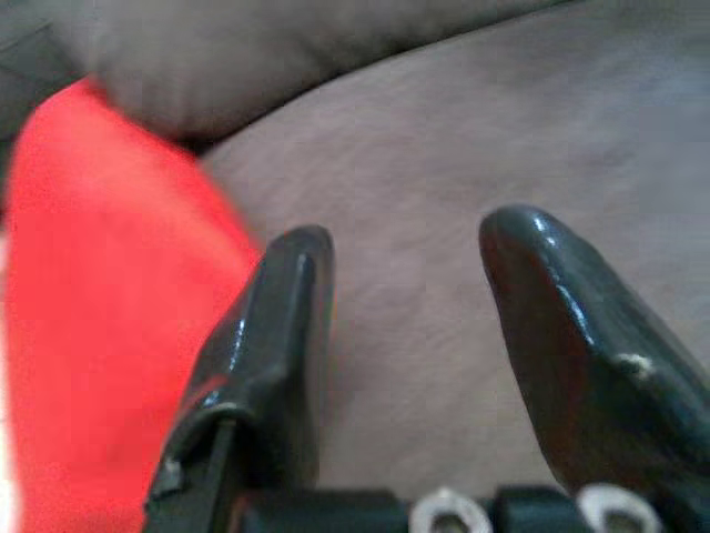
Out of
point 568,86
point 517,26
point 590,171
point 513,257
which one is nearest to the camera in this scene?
point 513,257

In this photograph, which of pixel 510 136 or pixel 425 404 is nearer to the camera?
pixel 425 404

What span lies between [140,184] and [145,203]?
0.070 ft

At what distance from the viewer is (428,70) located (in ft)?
1.11

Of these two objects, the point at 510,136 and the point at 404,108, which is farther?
the point at 404,108

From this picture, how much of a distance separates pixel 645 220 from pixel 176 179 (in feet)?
0.81

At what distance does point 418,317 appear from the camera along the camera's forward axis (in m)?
0.20

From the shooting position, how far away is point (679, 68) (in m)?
0.29

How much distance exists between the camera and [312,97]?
0.34 m

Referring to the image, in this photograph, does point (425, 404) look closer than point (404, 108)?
Yes

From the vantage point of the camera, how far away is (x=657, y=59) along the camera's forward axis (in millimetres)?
298

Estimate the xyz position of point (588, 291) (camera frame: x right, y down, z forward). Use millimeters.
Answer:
(33, 5, 64)

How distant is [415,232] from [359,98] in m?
0.15

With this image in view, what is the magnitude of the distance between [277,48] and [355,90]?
6.3 cm

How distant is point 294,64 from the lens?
0.33 metres

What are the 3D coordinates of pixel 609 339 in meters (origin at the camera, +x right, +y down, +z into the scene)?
(0.033, 0.010, 0.058)

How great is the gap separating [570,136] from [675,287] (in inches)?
4.30

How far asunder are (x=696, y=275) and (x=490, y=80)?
0.19 meters

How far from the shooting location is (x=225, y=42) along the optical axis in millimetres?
305

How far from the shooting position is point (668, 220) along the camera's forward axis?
0.20 meters

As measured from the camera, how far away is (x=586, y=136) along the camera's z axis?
0.25 m

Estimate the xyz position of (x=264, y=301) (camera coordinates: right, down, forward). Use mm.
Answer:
(-13, 6, 65)

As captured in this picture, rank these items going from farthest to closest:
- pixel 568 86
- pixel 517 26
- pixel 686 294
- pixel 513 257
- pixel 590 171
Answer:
pixel 517 26 > pixel 568 86 > pixel 590 171 > pixel 686 294 > pixel 513 257
